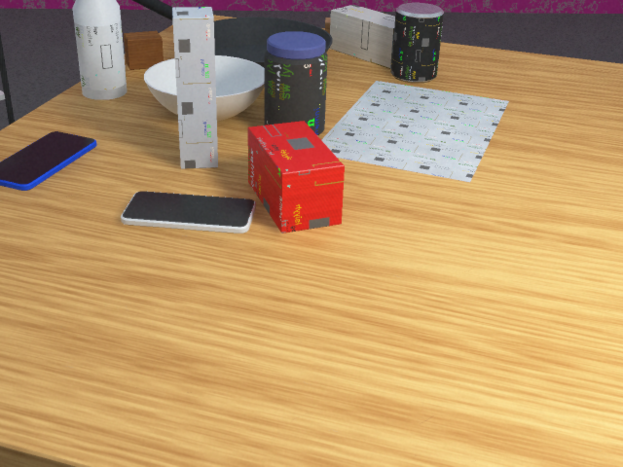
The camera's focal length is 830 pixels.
Question: how far away is the can at x=417, y=42 from the camera in this shot
Roughly is fine.
Answer: around 1.28 m

Question: If you measured from the camera, how much farther would the block at x=143, y=50 be than the jar at x=295, y=80? Roughly is fine.
Answer: around 0.26 m

Question: Does the surface at x=182, y=119 fall at a range of less than 0.5 m from the camera? Write 1 for yes and 0 for no.
Answer: 0

Question: What's the distance to the surface at x=65, y=135 from the camera position? Roughly is fine.
Answer: around 1.09 m

